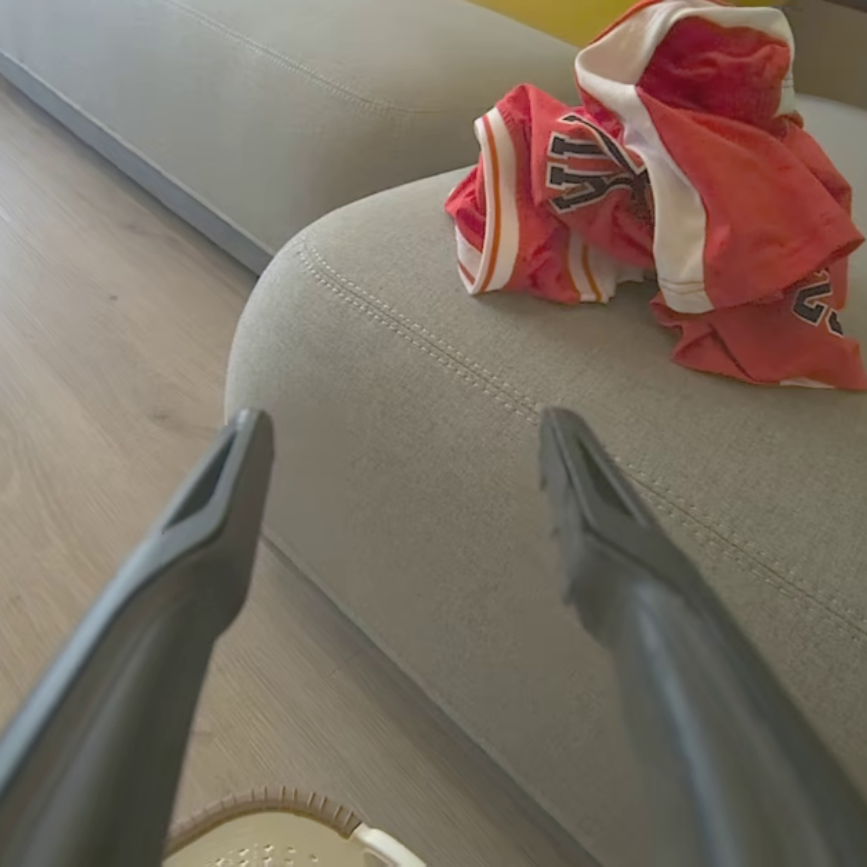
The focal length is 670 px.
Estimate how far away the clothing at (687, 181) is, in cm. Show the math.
Physical size ≈ 19.0 cm
Opposite edges: (477, 142), (849, 211)
Size in pixels = √((849 − 477)² + (211 − 142)²) = 378 px
Distance = focal length × physical size ÷ size in pixels = 670 × 19.0 ÷ 378 = 33.7 cm
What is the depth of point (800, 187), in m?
0.319
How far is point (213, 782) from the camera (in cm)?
46.8
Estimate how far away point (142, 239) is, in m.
1.000
